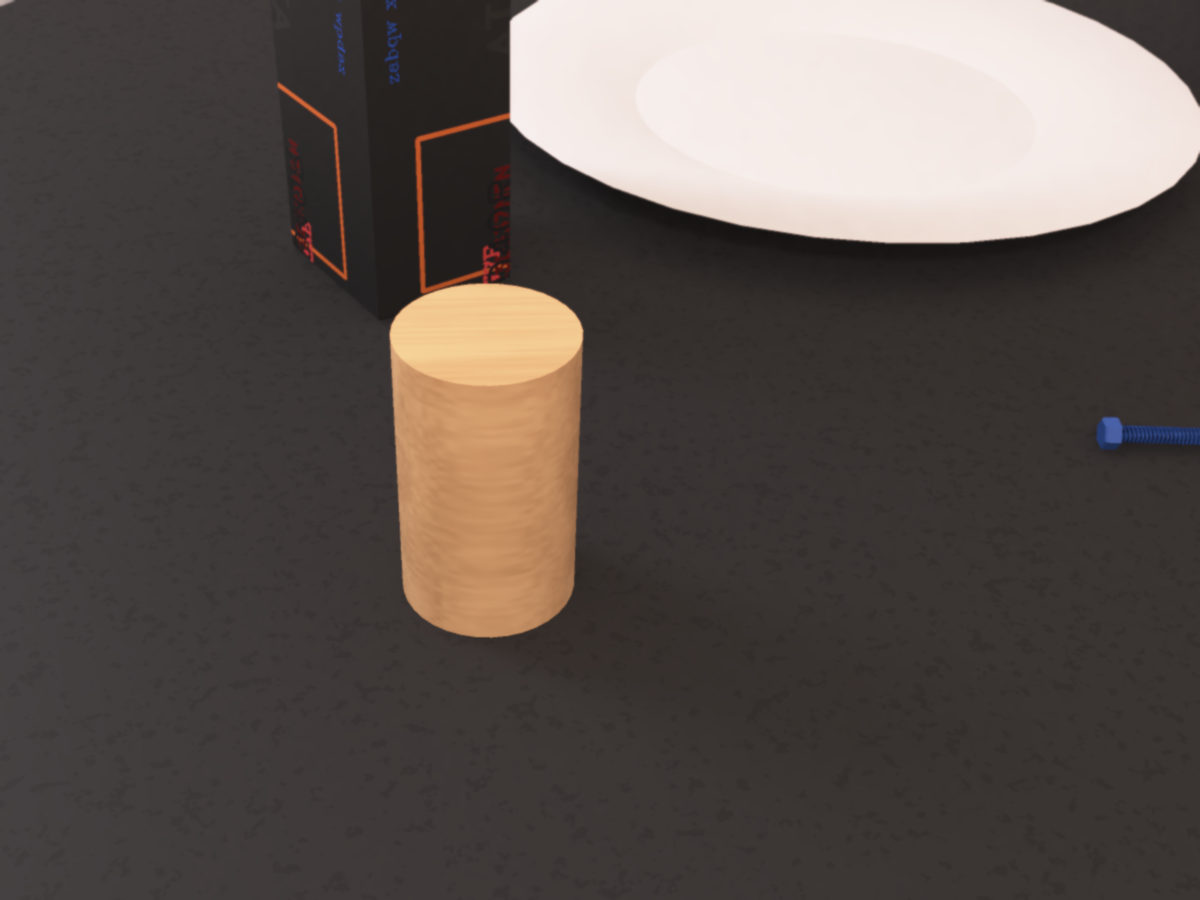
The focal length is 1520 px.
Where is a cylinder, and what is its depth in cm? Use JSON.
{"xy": [487, 455], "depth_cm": 26.0}
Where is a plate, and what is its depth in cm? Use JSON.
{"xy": [855, 112], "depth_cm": 47.8}
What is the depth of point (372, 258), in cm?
36.5
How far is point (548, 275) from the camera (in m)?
0.40
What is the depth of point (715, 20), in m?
0.53
